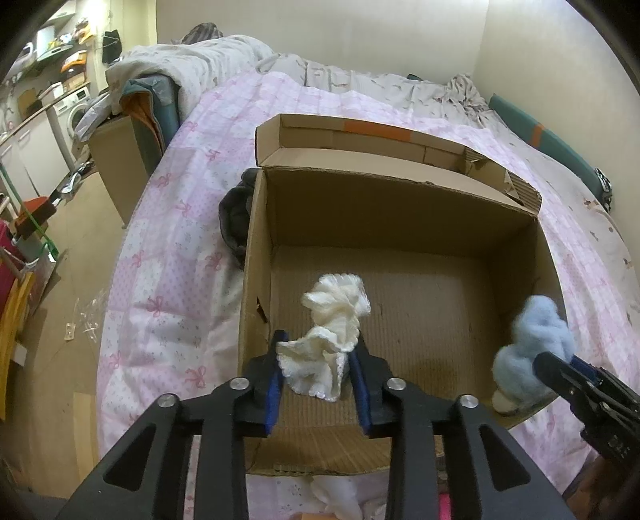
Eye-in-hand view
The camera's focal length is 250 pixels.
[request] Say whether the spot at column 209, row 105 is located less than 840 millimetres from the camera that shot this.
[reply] yep
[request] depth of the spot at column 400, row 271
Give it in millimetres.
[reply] approximately 252 millimetres
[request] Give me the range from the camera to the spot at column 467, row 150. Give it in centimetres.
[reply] approximately 30.2 centimetres
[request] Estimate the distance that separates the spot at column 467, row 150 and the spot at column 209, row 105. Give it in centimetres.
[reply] approximately 48.0 centimetres
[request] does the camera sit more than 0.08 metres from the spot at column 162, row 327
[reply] yep
